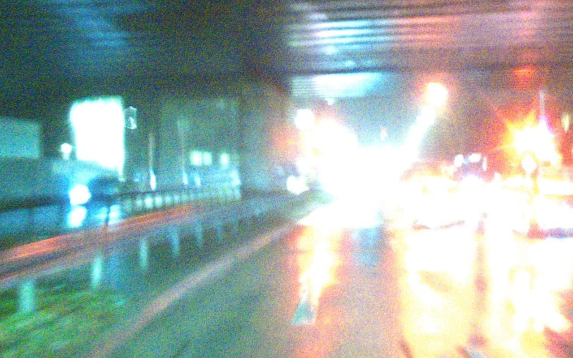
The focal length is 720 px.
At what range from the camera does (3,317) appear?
23.9ft

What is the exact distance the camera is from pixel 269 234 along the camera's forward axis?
18.6 meters

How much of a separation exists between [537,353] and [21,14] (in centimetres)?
1392

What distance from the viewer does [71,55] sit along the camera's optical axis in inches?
863

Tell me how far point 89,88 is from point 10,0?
54.0 feet

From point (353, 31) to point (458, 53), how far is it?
4925 mm

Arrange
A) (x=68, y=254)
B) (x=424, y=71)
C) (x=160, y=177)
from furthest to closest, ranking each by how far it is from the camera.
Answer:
(x=160, y=177) > (x=424, y=71) > (x=68, y=254)

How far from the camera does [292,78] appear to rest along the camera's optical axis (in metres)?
28.3

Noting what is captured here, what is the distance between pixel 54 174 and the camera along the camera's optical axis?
55.0 meters

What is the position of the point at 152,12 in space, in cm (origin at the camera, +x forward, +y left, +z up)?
(1651, 301, 359)

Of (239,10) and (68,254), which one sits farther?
(239,10)

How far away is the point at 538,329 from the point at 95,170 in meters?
57.4

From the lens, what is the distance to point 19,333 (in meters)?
6.50

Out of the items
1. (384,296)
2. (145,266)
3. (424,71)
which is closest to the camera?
(384,296)

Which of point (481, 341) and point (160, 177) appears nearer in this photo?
point (481, 341)

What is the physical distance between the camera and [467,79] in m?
27.4

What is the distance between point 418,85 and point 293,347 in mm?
24474

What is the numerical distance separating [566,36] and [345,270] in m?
10.7

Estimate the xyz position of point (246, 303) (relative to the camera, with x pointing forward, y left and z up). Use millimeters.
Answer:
(9121, 499, -1490)

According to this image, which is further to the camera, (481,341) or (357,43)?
(357,43)

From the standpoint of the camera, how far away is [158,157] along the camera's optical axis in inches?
3095

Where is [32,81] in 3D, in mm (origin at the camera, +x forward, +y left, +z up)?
(31340, 10786, 3959)

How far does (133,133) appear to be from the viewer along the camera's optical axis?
7893cm
